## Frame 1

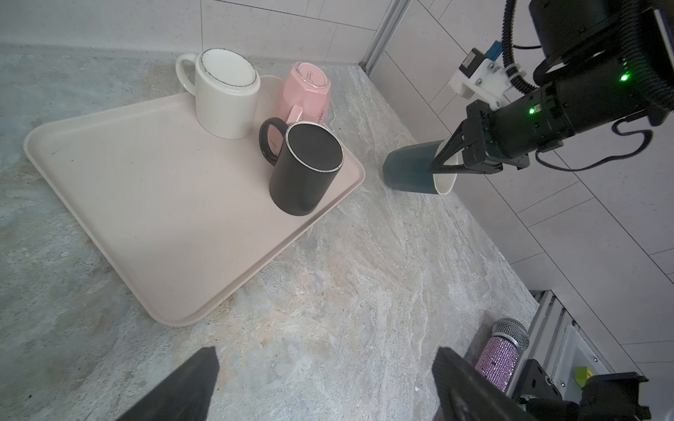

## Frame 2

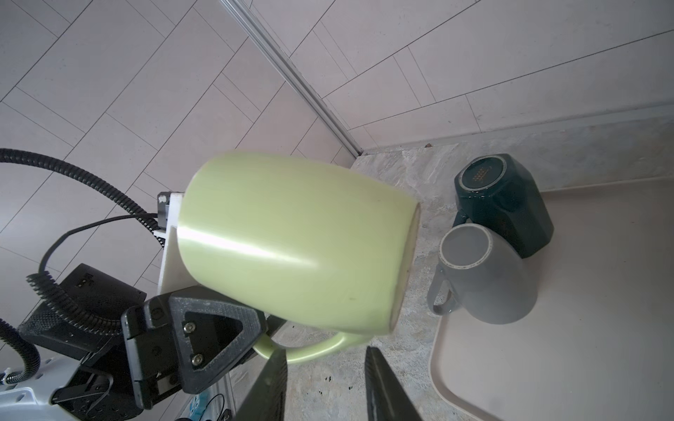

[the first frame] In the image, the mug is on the left.
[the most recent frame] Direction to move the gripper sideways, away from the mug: left.
